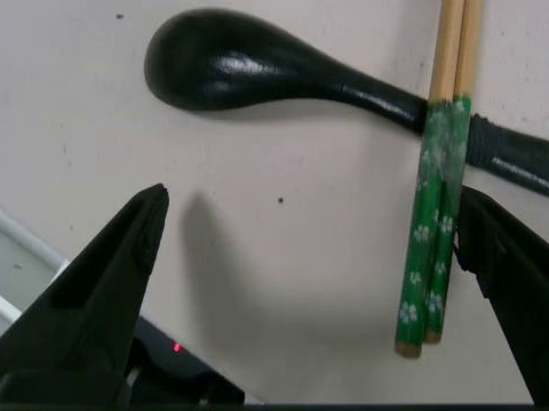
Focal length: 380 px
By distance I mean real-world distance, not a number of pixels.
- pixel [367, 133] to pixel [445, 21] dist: 5 cm
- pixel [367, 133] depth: 14 cm
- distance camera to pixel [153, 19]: 16 cm
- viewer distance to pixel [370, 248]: 13 cm
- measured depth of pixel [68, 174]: 15 cm
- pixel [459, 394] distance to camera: 12 cm
